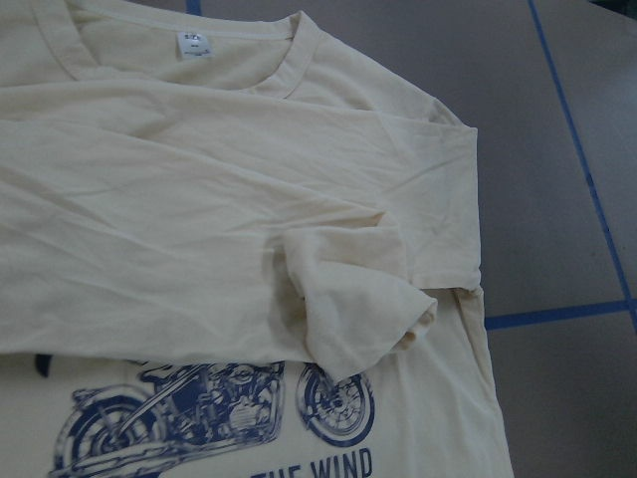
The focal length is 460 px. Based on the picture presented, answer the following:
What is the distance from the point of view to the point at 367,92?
1.221ft

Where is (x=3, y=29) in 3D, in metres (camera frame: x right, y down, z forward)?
(-0.176, -0.118, 0.255)

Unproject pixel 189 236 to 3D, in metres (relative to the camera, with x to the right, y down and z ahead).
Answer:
(-0.075, -0.003, 0.268)

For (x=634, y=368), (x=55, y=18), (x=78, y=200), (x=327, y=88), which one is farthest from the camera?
(x=634, y=368)

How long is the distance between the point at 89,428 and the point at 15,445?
30 millimetres

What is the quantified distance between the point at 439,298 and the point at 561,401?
0.453ft

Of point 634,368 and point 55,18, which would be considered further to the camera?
point 634,368

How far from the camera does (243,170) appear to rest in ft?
0.973

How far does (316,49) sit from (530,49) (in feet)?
0.940

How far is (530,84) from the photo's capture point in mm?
487

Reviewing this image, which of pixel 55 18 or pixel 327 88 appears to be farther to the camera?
pixel 327 88

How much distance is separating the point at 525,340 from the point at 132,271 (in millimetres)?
296

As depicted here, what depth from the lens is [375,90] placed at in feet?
1.237

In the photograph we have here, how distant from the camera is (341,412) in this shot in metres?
0.280

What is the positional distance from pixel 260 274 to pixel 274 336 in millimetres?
38

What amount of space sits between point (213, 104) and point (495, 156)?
26.0 centimetres

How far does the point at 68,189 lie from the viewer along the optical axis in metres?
0.246

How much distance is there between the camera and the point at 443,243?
0.346 meters

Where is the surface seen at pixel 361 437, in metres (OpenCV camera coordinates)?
(0.026, 0.118, 0.279)

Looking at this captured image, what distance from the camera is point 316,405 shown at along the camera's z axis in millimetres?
274

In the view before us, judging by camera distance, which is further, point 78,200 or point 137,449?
point 78,200

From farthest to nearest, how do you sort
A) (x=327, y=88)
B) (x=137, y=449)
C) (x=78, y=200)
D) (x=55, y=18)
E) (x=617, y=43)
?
(x=617, y=43), (x=327, y=88), (x=55, y=18), (x=78, y=200), (x=137, y=449)

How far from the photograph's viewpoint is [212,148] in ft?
0.964
